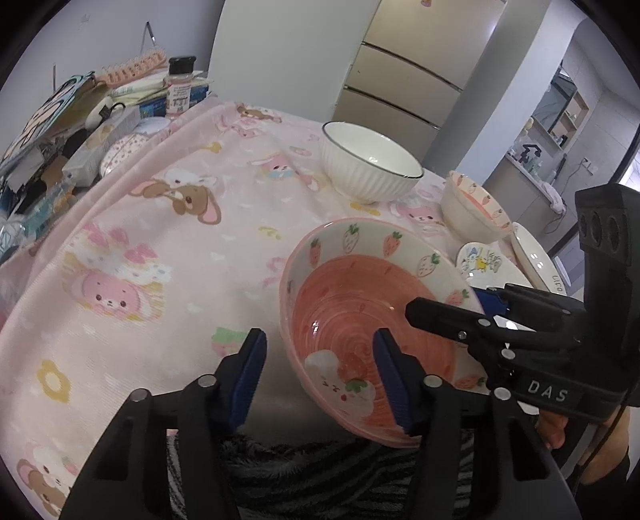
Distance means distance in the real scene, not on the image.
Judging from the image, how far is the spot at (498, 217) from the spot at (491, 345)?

30.3 cm

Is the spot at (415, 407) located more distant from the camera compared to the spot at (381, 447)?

Nope

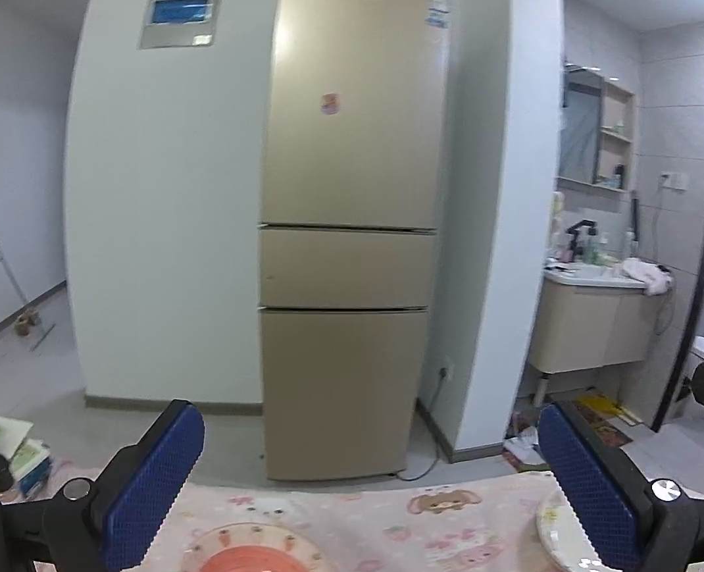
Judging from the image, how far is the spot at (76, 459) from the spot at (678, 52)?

358.8 cm

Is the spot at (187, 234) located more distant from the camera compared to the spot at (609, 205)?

Nope

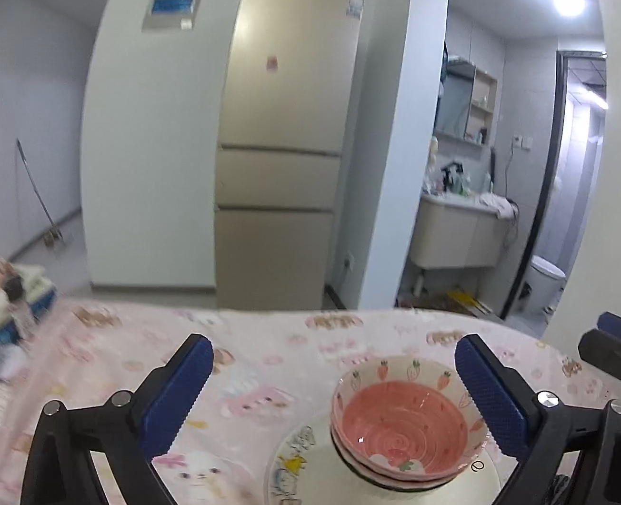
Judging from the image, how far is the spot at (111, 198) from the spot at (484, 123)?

265.1 cm

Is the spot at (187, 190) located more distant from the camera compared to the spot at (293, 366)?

Yep

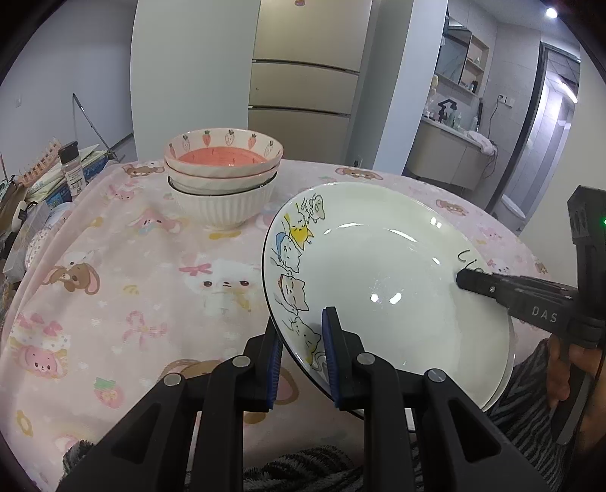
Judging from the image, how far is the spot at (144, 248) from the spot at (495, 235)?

58.7 cm

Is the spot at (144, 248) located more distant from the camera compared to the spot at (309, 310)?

Yep

